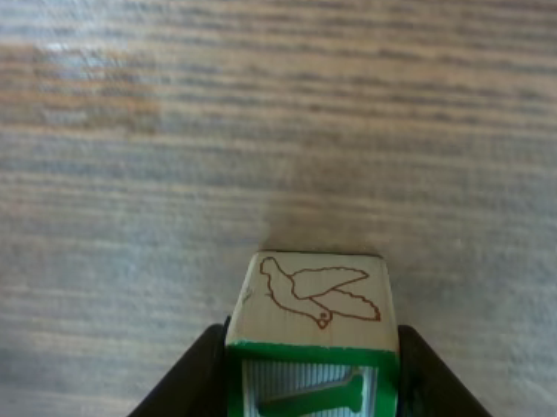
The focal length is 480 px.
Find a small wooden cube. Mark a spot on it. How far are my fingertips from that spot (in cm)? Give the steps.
Where the fingertips would meet: at (312, 349), depth: about 9.5 cm
Small wooden cube: at (312, 356), depth: about 8.0 cm
Forward = object depth - fingertip depth = 8.0 - 9.5 = -1.5 cm
Right of the fingertips: about 0.0 cm
Down from the fingertips: about -0.4 cm
Straight-line distance = sqrt(forward^2 + right^2 + down^2) = sqrt((-1.5)^2 + 0.0^2 + (-0.4)^2) = 1.6 cm
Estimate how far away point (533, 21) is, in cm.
8.7
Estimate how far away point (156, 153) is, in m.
0.102
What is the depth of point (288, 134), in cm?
9.8
